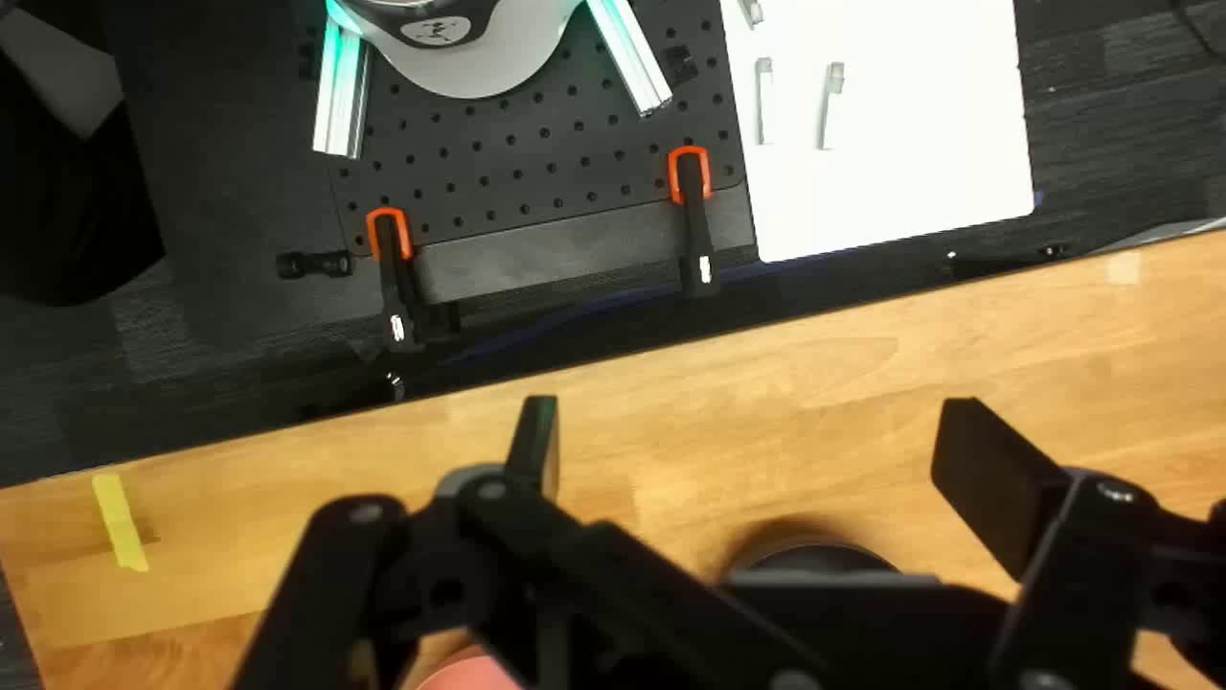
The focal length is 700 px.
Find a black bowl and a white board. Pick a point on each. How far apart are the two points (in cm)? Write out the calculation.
Black bowl: at (814, 558), depth ≈ 54.4 cm
White board: at (892, 125), depth ≈ 52.4 cm
Difference in the image plane ≈ 33.3 cm
Depth difference = 54.4 - 52.4 = 2.0 cm
Straight-line distance = sqrt(difference in the image plane^2 + depth difference^2) = sqrt(33.3^2 + 2.0^2) = 33.4 cm
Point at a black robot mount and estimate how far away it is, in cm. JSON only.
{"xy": [537, 162], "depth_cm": 53.6}
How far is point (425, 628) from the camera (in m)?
0.12
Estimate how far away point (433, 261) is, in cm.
54.8
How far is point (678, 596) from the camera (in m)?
0.09
